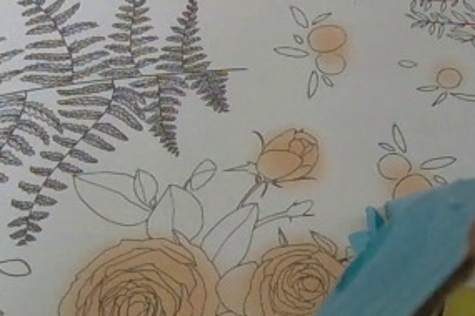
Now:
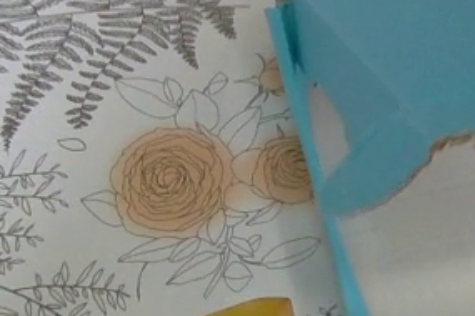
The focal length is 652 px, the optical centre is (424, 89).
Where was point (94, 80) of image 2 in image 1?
[47, 178]
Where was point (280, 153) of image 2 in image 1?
[282, 268]
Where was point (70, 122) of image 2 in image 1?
[14, 236]
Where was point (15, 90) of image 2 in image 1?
out of view
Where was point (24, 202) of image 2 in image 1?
out of view
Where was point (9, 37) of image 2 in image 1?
out of view
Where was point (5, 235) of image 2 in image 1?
out of view
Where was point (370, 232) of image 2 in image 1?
out of view
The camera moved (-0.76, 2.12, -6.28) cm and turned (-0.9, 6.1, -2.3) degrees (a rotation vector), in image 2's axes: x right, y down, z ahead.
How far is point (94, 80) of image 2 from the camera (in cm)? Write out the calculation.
Match in image 1: (47, 178)
Lens distortion: small
Corrected for the turn = (47, 178) rotated by (0.9, -6.1, 2.3) degrees = (-55, 156)
Parallax in x = -55 - 94 = -149 px
Pixels from centre = -55 - 424 = -479 px
Depth = (focal length * move right - pixels from centre * move ahead) / parallax = (652 * (-0.76) - (-479) * (-6.28)) / (-149) = (-495.52 - 3008.12) / (-149) = -3503.64 / (-149) = 23.5 cm
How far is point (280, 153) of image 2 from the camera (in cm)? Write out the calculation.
Match in image 1: (282, 268)
Lens distortion: small
Corrected for the turn = (282, 268) rotated by (0.9, -6.1, 2.3) degrees = (201, 255)
Parallax in y = 255 - 153 = 102 px
Pixels from centre = 255 - 89 = 166 px
Depth = (focal length * move down - pixels from centre * move ahead) / parallax = (652 * 2.12 - 166 * (-6.28)) / 102 = (1382.24 - (-1042.48)) / 102 = 2424.72 / 102 = 23.8 cm
